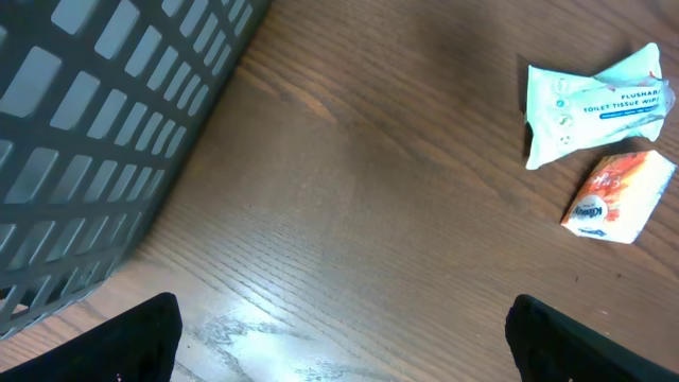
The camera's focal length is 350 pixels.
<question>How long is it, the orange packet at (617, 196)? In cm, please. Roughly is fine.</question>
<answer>Roughly 8 centimeters.</answer>
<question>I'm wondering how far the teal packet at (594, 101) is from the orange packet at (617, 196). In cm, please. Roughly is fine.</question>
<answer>Just about 8 centimeters.</answer>
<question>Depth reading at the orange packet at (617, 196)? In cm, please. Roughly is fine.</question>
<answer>Somewhere near 27 centimeters.</answer>
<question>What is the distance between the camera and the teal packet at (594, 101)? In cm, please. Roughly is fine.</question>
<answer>It's 28 centimeters away.</answer>
